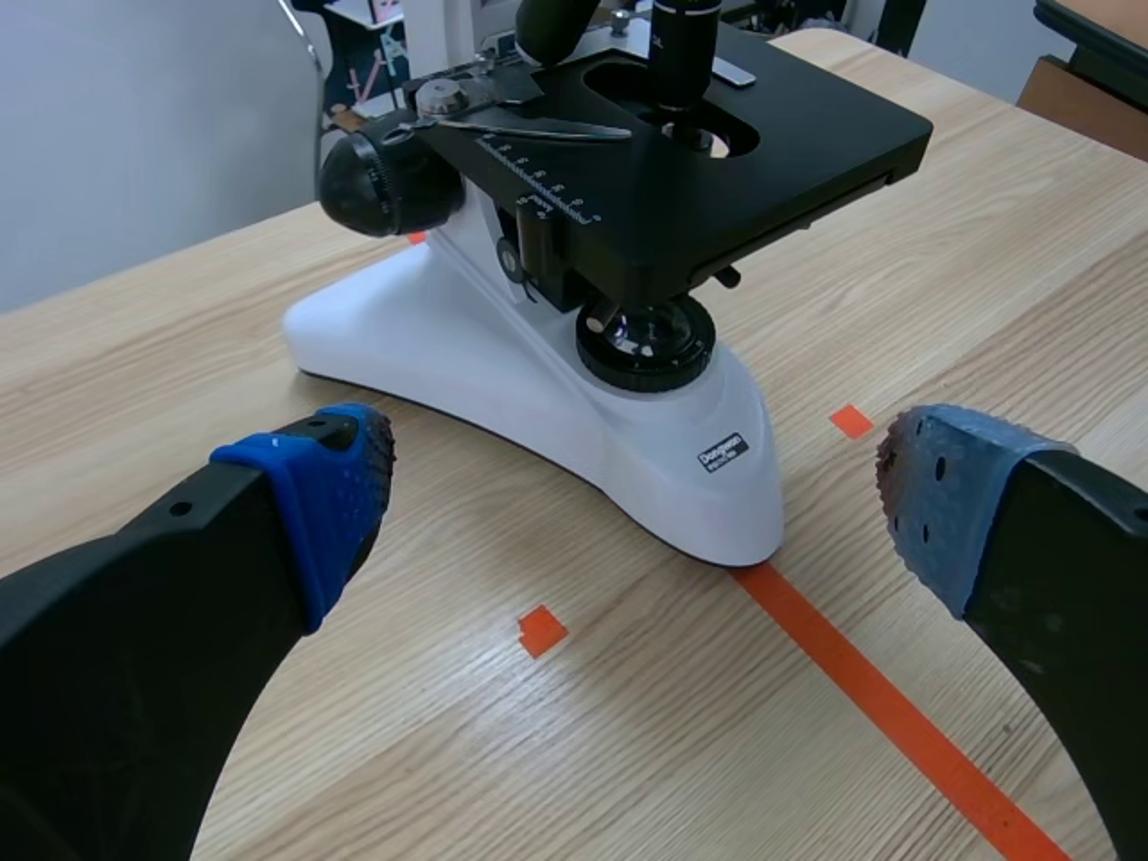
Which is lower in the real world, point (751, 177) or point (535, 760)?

Point (535, 760) is lower.

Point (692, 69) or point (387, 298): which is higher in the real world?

It's point (692, 69).

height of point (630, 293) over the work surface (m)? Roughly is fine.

Its height is 0.18 m.

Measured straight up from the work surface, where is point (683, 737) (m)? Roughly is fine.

It's 0.00 m up.

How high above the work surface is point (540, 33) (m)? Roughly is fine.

Its height is 0.21 m.

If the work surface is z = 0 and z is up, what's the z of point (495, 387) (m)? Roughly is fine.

Its height is 0.05 m.

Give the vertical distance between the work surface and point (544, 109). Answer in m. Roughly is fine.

Its height is 0.19 m.

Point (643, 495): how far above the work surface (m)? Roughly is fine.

Its height is 0.04 m.

